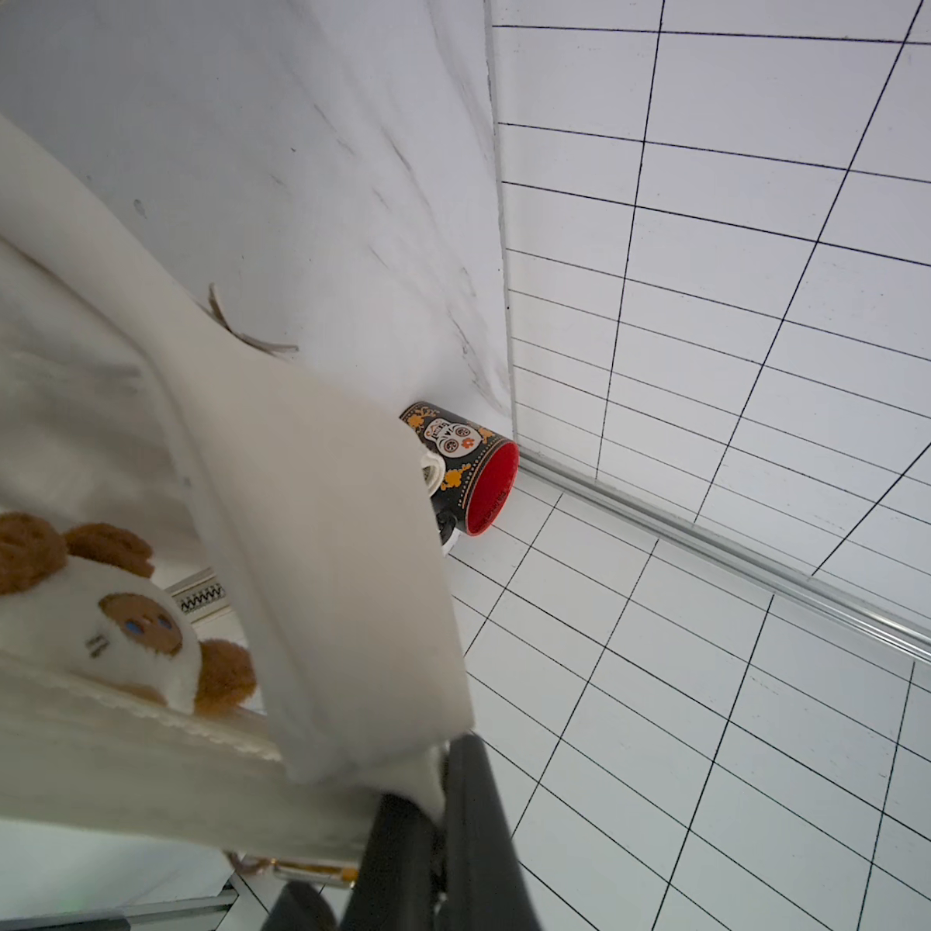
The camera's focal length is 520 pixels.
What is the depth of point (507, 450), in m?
0.540
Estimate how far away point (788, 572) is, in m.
0.703
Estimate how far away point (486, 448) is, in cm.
51.9
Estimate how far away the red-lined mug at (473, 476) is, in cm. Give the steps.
Actual size: about 12.1 cm
Opposite edges: (452, 413), (490, 526)
Size in pixels = sqrt((490 - 452)^2 + (526 - 413)^2) = 119 px
Depth = focal length * actual size / size in pixels = 520 * 12.1 / 119 = 52.9 cm
